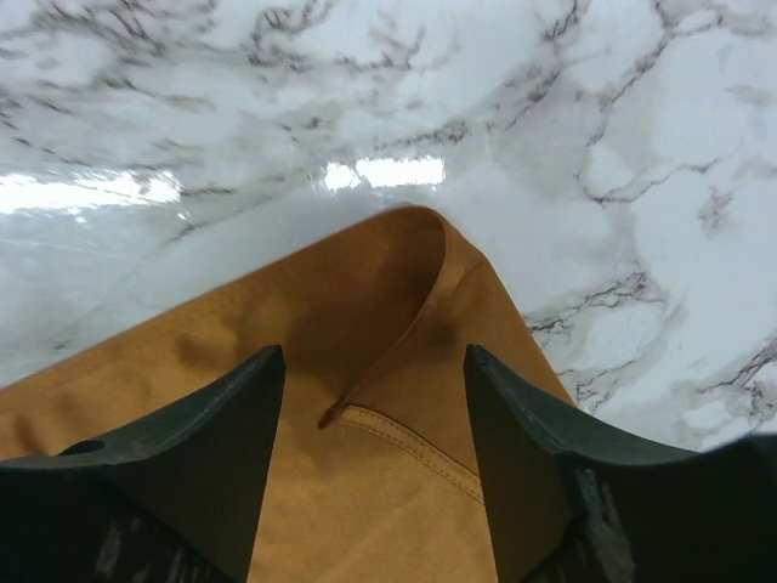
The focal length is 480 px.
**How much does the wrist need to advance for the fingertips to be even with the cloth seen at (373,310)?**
0.020 m

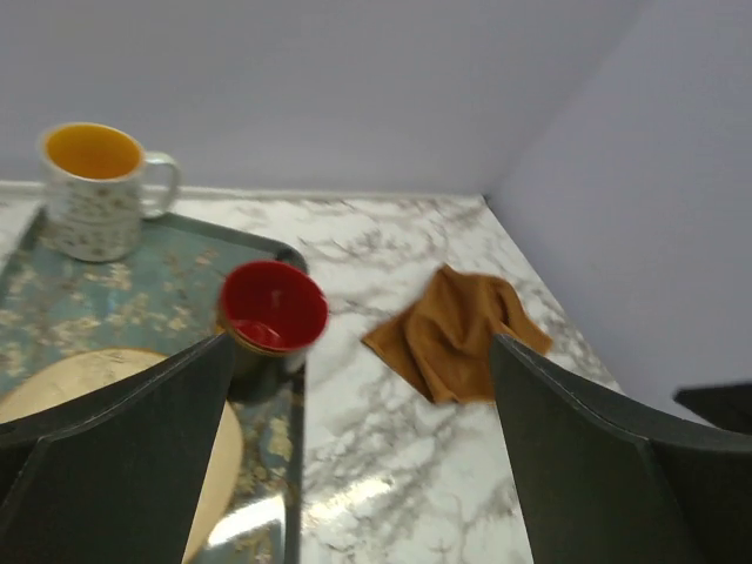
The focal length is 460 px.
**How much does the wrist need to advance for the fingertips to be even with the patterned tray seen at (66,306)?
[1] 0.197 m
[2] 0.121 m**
1

